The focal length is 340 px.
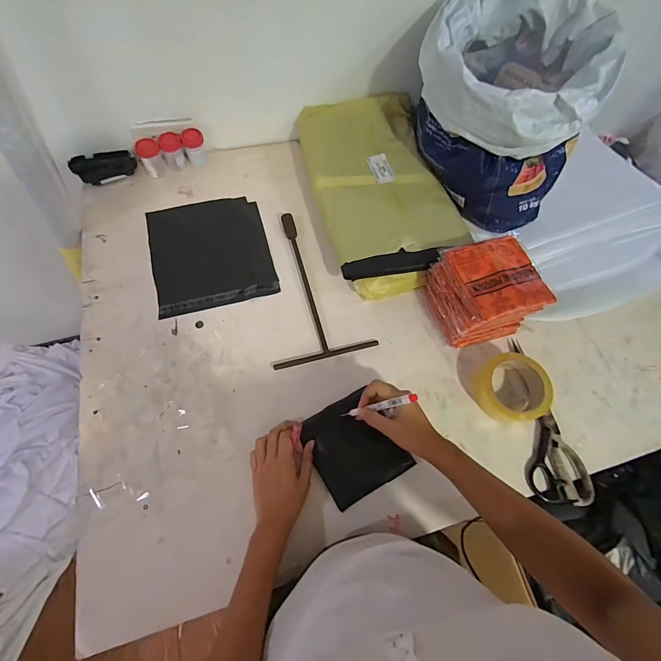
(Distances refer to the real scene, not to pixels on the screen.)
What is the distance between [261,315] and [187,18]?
1.817ft

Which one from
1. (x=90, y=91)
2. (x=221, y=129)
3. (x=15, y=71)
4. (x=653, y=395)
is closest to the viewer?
(x=15, y=71)

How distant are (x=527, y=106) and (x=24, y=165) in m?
0.750

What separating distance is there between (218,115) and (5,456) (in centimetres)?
119.2

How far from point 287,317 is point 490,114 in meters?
0.450

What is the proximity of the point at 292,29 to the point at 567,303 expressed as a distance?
0.750 metres

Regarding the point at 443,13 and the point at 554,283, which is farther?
the point at 554,283

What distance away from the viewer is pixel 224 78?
25.22 inches

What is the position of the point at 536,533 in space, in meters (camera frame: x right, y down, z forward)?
(0.220, 0.215, 0.398)

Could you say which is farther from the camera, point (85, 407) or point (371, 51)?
point (371, 51)

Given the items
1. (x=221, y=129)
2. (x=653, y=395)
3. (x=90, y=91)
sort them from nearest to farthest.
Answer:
(x=90, y=91)
(x=653, y=395)
(x=221, y=129)

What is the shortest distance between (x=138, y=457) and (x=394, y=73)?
2.994 ft

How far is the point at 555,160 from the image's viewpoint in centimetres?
62.4

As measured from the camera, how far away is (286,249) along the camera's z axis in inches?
25.54

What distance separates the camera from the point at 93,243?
60.7cm

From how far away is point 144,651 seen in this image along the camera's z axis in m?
1.039

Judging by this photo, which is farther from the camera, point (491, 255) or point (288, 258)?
point (288, 258)

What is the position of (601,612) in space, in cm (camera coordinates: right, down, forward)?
(24.6, 25.4, 34.6)

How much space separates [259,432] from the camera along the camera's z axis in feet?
1.720

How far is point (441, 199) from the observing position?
25.98 inches

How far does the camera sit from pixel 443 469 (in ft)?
1.504

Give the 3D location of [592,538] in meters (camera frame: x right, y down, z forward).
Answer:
(0.639, 0.503, 0.915)

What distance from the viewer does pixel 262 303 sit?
1.998 ft
